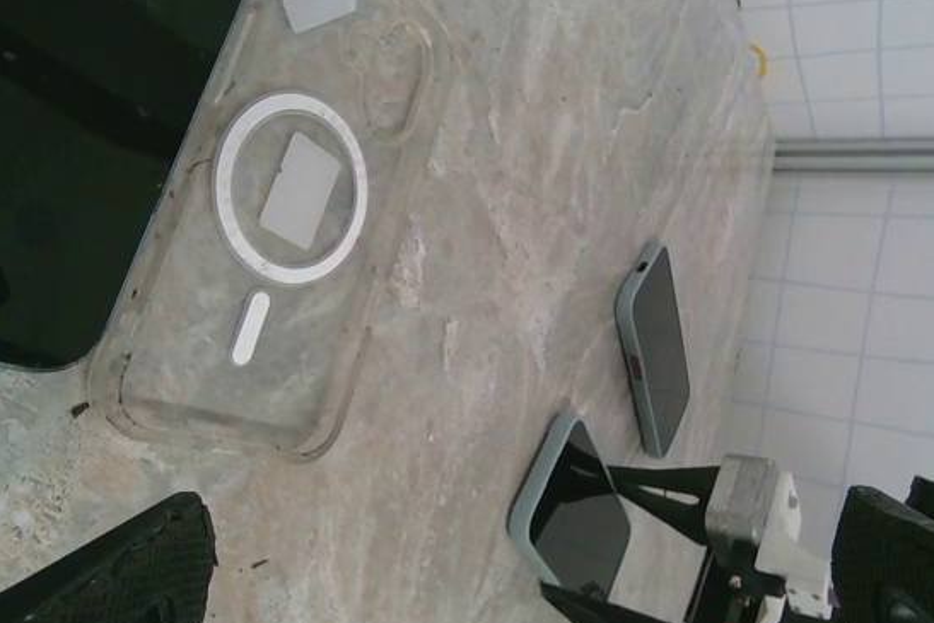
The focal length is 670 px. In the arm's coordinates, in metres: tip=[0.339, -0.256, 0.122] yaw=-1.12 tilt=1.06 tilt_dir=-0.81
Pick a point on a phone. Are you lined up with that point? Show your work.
Phone: at (646, 306)
Where the gripper would land if it went straight down: (92, 391)
Offset right in the image ≈ 0.321 m
Offset up in the image ≈ -0.042 m, after correcting for the viewing angle (in raw pixels, the point is above the landing spot)
Image right, in the arm's axes = (cos(yaw), sin(yaw)) = (cos(-1.12), sin(-1.12)) = (0.436, -0.900)
Image up, in the arm's axes = (-sin(yaw), cos(yaw)) = (0.900, 0.436)
Move = offset right × image right + offset up × image up = 0.321 × (0.436, -0.900) + (-0.042) × (0.900, 0.436) = (0.102, -0.307) m
Goal = tip + move = (0.339, -0.256) + (0.102, -0.307) = (0.441, -0.563) m
Distance to move = √(0.102² + (-0.307)²) = 0.324 m
Lined up (within 0.02 m)? 0.324 ≥ 0.02, so no
